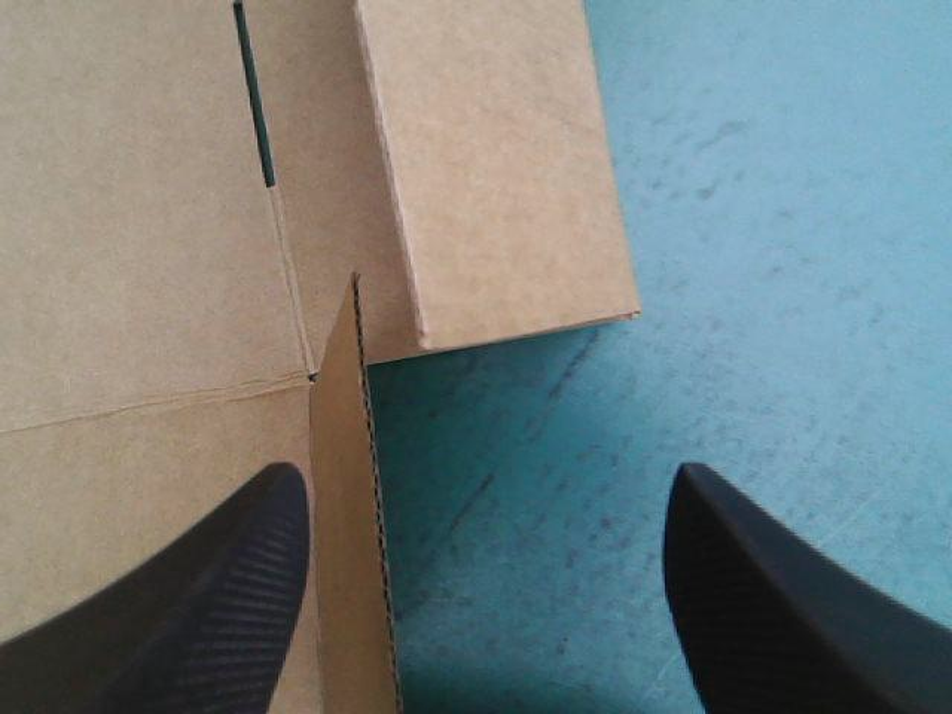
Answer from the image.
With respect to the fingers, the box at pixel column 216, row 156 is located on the left.
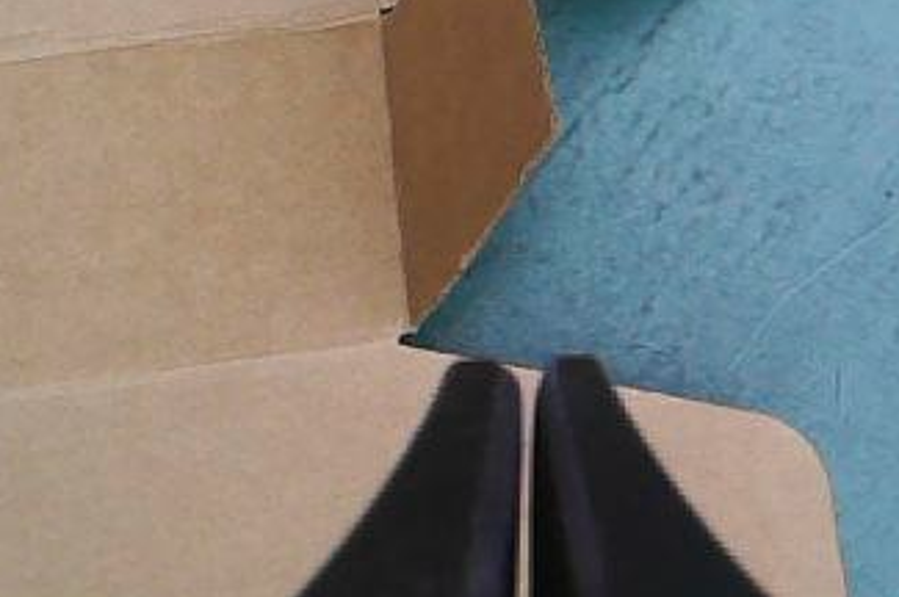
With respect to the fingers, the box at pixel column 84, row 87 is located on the left.
